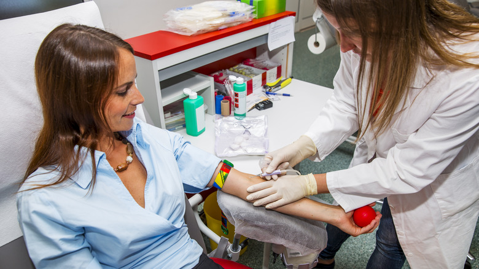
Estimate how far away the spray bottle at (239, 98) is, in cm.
156.2
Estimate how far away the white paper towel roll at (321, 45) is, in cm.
192.6
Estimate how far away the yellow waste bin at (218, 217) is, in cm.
163.1
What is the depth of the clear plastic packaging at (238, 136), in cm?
142.9
